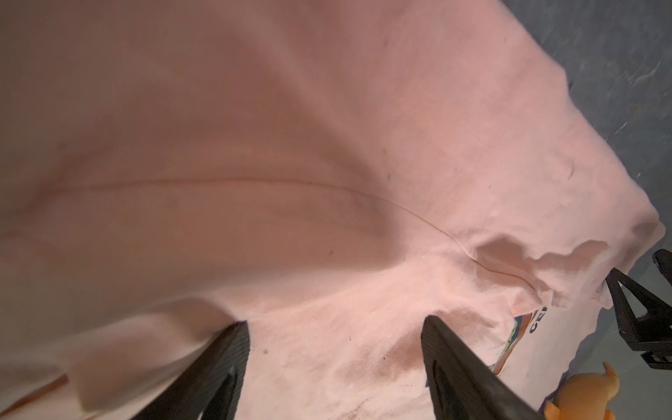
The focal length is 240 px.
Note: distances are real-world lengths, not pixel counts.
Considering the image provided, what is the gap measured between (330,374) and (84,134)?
0.139 m

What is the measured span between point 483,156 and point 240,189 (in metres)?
0.114

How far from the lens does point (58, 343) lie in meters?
0.070

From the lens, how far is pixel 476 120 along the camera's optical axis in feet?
0.357

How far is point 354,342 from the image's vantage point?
0.423 ft

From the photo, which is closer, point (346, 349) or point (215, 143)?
point (215, 143)

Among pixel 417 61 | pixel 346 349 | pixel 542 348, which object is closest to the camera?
pixel 417 61

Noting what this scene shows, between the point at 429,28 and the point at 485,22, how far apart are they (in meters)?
0.028

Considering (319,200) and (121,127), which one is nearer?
(121,127)

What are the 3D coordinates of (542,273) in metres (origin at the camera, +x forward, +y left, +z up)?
(0.192, -0.169, -0.055)

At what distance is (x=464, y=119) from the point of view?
107 mm

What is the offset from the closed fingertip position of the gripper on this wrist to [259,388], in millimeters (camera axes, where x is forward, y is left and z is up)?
(17, 36, -32)

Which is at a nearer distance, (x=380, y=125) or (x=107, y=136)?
(x=107, y=136)

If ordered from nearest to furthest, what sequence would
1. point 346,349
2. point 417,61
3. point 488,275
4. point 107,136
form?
point 107,136, point 417,61, point 346,349, point 488,275

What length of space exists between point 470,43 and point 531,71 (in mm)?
46

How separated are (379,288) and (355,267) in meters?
0.026

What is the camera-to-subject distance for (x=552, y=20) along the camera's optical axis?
0.113 m

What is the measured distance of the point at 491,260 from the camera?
15.2 centimetres

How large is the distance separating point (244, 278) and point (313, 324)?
47mm

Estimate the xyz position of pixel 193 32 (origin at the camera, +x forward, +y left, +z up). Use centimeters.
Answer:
(6.3, 3.8, 4.2)

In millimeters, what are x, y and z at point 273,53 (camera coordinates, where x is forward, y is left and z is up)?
(71, 19, 42)

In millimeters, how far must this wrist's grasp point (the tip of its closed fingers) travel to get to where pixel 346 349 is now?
42

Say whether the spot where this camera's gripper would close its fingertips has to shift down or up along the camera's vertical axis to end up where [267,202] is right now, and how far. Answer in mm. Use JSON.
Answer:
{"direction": "up", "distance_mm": 51}

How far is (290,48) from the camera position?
0.237 feet

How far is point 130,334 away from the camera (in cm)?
7.8

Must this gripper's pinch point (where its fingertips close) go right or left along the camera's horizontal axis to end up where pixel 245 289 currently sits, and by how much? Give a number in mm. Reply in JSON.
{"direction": "left", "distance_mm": 33}

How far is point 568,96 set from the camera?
136mm
